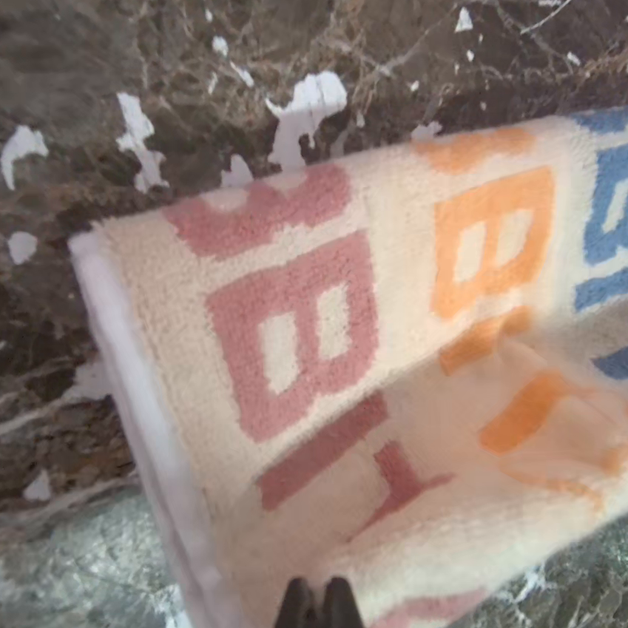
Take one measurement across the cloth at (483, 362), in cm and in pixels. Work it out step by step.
True size: about 10.4 cm
Edges: (415, 143), (545, 557)
Size in the image = sqrt((545 - 415)^2 + (557 - 143)^2) = 434 px
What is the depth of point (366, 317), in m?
0.123
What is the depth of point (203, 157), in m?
0.122
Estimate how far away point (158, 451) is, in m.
0.101
